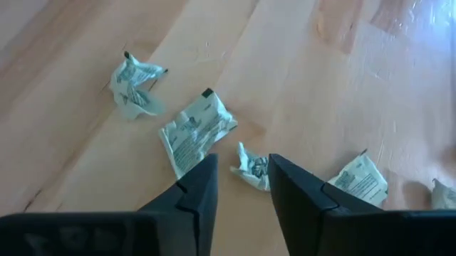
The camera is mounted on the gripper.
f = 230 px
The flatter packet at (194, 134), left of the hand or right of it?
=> left
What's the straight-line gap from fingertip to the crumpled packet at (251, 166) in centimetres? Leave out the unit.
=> 2.1
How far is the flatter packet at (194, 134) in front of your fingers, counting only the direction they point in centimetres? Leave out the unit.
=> 2.9
